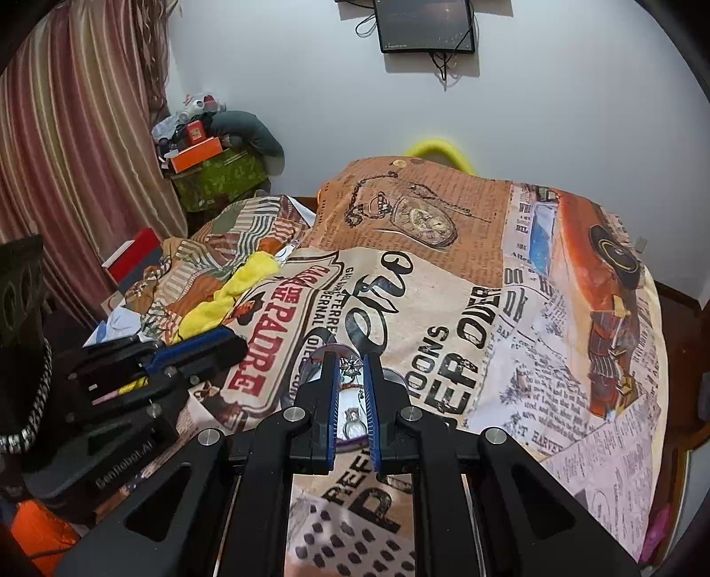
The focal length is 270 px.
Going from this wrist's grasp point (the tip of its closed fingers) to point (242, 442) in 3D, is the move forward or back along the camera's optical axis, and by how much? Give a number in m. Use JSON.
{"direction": "back", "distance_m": 0.062}

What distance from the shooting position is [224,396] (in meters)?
0.243

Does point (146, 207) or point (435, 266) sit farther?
point (146, 207)

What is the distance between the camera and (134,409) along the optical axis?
8.2 cm

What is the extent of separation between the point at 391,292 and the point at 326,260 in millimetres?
156

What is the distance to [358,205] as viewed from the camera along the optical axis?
507mm

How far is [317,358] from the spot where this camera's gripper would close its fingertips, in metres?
0.133

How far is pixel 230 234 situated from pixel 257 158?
0.834 metres

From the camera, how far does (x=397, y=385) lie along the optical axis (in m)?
0.095

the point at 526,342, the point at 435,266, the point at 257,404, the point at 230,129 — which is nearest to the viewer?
the point at 257,404

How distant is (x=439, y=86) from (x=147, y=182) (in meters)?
1.679

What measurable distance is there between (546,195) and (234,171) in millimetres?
1475

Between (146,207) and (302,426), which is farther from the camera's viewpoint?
(146,207)

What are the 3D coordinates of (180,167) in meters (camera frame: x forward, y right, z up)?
(1.129, -0.863, 0.654)

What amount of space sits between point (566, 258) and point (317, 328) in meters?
0.489

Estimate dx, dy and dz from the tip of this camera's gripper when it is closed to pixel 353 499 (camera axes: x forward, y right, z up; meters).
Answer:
(0.033, 0.005, -0.116)

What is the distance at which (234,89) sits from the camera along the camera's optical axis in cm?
123.2

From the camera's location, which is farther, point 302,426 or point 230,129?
point 230,129

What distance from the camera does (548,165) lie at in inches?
34.78

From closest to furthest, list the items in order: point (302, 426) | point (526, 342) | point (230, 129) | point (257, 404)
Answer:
point (302, 426) < point (257, 404) < point (526, 342) < point (230, 129)

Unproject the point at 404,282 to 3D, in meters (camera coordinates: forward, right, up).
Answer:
(0.349, 0.075, 0.015)

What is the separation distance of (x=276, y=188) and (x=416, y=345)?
1.701 metres

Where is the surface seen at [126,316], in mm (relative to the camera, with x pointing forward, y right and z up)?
(625, -658, -69)

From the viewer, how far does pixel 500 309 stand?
29.1cm

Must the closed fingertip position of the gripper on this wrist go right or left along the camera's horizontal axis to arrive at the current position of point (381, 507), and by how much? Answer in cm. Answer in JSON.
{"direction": "right", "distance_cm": 2.4}

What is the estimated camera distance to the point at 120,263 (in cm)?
84.0

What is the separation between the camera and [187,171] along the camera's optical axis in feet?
3.982
